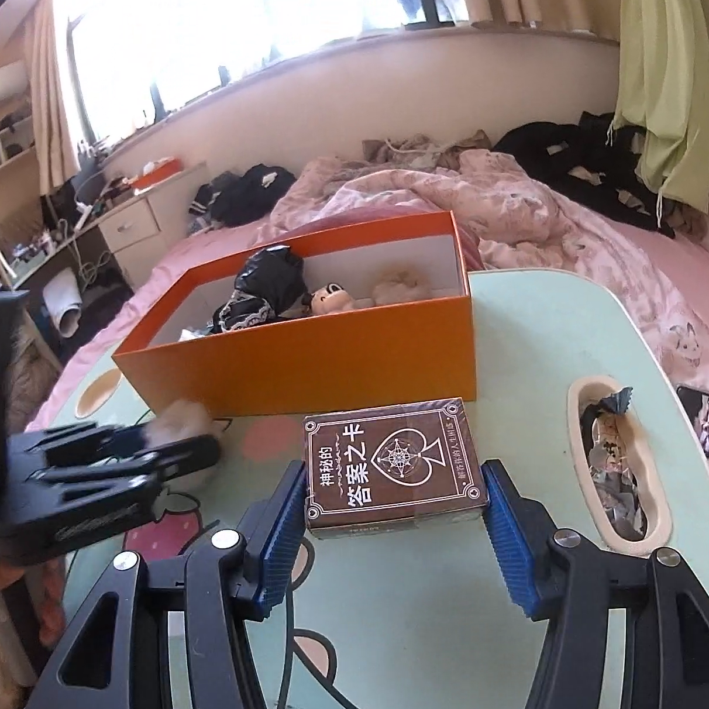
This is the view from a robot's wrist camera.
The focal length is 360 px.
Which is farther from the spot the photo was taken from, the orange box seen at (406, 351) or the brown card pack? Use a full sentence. Checking the orange box seen at (406, 351) against the brown card pack, the farther from the camera turns out to be the orange box.
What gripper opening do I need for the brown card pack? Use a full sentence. The brown card pack measures 5.2 cm across.
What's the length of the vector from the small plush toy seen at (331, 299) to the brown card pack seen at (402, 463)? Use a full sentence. The straight-line distance between the small plush toy seen at (331, 299) and the brown card pack seen at (402, 463) is 16.2 cm.
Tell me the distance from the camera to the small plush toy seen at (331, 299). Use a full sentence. The camera's distance to the small plush toy seen at (331, 299) comes out to 24.3 cm.
